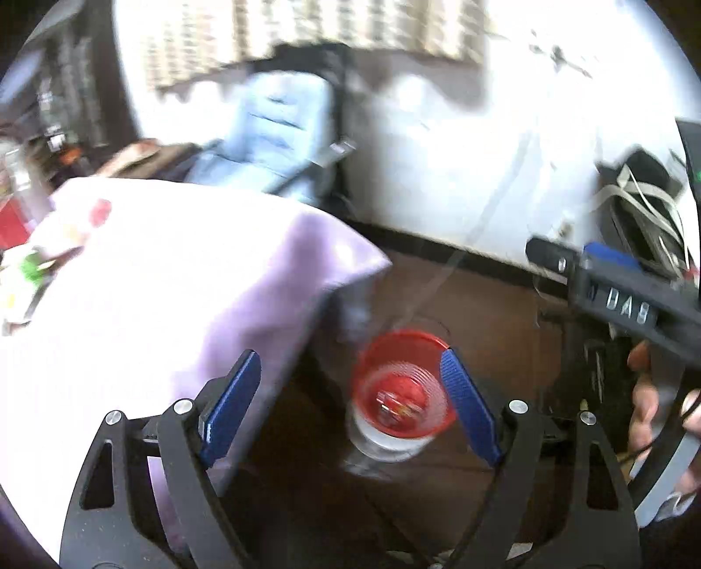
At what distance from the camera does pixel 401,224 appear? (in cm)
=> 112.2 cm
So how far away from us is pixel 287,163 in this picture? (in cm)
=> 75.5 cm
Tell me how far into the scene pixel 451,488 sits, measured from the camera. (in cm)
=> 62.9 cm
